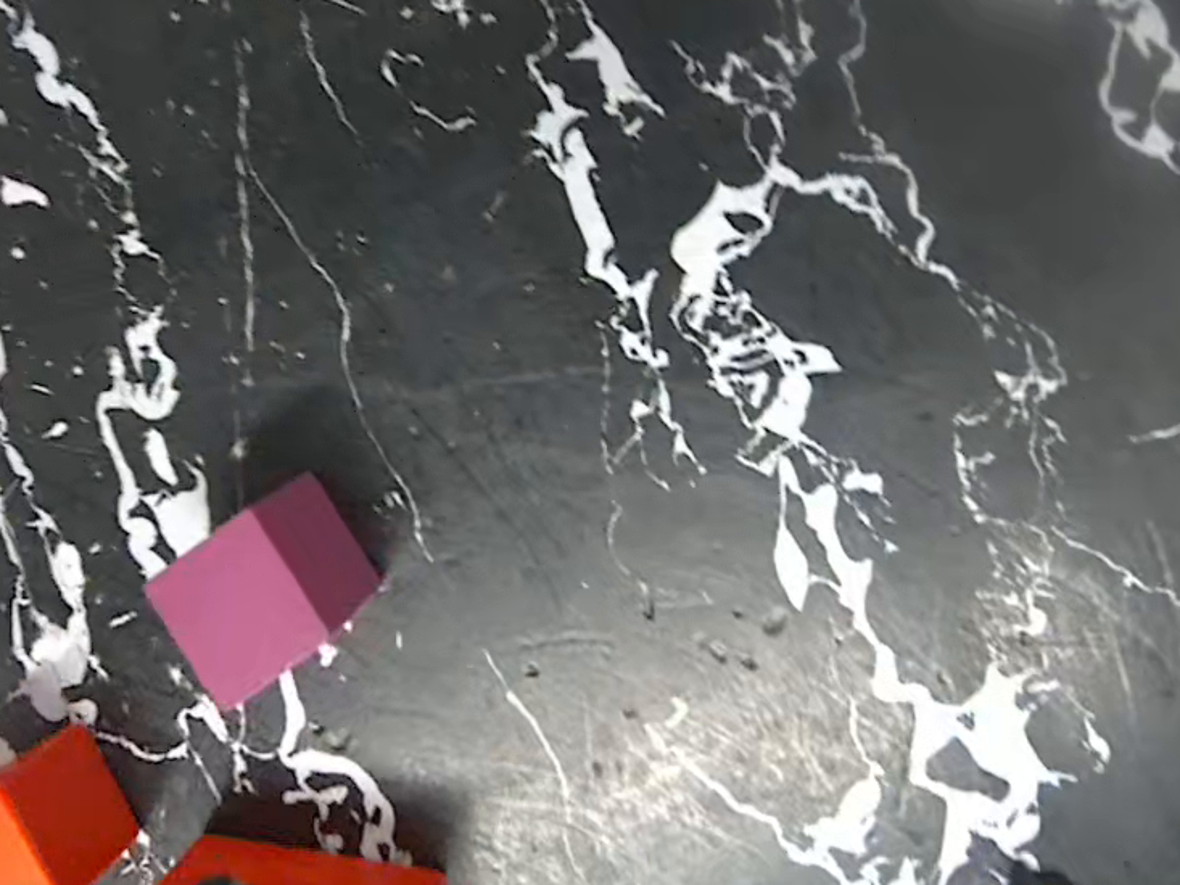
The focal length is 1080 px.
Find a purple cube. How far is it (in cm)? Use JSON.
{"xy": [255, 599], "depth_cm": 21.5}
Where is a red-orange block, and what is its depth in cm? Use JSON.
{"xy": [20, 840], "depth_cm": 22.7}
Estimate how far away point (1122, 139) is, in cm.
21.6
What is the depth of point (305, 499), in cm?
23.5
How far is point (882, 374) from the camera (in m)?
0.23
